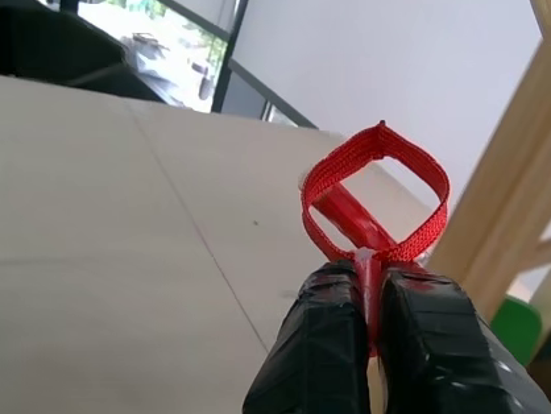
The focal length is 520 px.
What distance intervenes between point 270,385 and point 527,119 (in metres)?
0.13

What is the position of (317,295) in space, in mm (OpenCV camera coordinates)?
(6, 13, 77)

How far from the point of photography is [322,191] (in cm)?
11.4

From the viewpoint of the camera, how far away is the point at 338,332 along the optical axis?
6.7 centimetres

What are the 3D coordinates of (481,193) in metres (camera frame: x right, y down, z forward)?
(0.065, -0.004, 0.159)

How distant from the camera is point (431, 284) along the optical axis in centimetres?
7.8

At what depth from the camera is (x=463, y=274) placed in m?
0.16

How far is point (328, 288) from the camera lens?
0.08 meters

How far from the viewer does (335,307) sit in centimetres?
7.2

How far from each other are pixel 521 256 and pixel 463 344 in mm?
109

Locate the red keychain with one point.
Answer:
(373, 194)

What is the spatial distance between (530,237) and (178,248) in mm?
316

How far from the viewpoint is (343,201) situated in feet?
0.38

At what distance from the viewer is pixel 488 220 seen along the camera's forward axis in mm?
158
